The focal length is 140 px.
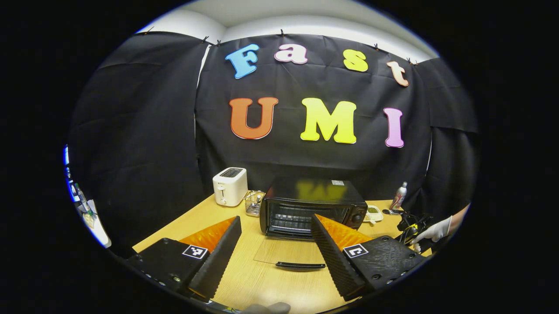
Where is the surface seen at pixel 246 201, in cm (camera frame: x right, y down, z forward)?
(-13.3, 19.5, 54.6)

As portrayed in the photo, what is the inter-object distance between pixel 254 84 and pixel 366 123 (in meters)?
0.751

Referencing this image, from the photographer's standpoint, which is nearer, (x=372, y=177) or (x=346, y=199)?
(x=346, y=199)

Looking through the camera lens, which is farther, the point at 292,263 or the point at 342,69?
the point at 342,69

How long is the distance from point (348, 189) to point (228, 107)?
2.757ft

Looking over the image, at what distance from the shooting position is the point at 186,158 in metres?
0.745

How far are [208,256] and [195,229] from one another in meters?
0.487

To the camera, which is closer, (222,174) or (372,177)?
(222,174)

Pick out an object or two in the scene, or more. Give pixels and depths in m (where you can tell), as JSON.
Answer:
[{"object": "small wire basket", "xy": [254, 203]}, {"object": "black electric oven", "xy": [312, 205], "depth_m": 0.361}, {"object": "white toaster", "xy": [229, 186], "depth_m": 0.560}]

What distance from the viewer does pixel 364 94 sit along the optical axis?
26.75 inches

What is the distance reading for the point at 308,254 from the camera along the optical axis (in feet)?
1.099

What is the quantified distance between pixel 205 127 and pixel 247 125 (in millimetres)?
297

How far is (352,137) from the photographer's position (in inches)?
28.83

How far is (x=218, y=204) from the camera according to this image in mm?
598

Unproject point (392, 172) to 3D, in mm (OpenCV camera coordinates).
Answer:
(750, 94, 686)

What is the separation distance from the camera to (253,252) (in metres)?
0.345

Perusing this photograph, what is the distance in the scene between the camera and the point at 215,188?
57.1 centimetres

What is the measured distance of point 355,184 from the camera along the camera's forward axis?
2.431 ft
